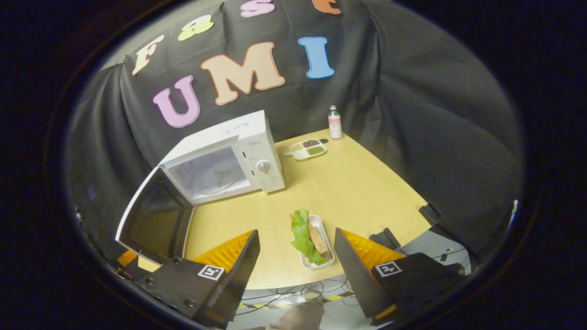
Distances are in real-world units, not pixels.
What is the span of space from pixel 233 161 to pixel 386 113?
95.7cm

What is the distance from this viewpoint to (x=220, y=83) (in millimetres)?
581

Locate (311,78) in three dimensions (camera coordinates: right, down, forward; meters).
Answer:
(0.090, -0.511, 0.666)

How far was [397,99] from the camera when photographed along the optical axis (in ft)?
2.139

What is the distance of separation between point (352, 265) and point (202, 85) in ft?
2.863

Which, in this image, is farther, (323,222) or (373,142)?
(373,142)

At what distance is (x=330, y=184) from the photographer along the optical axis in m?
0.519

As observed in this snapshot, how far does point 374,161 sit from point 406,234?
0.365 m

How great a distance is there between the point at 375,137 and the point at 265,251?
1.000m

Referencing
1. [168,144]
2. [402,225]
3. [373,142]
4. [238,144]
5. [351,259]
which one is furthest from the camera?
[373,142]

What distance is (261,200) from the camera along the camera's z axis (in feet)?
1.703

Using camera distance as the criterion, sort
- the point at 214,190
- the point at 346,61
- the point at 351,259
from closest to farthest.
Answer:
the point at 351,259
the point at 214,190
the point at 346,61

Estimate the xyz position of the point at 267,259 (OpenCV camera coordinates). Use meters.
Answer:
(-0.070, 0.280, 0.325)

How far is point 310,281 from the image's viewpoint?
0.252 metres

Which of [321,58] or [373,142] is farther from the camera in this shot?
[373,142]

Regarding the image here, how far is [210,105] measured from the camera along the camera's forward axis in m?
0.644

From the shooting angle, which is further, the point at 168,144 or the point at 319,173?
the point at 168,144

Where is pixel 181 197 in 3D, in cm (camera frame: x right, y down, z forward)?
(-44.5, 14.4, 47.3)

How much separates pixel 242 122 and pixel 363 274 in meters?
0.590

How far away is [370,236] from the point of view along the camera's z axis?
30.7 cm

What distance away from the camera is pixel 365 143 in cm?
99.0

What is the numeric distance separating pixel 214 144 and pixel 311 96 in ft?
1.898

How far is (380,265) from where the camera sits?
0.061 m
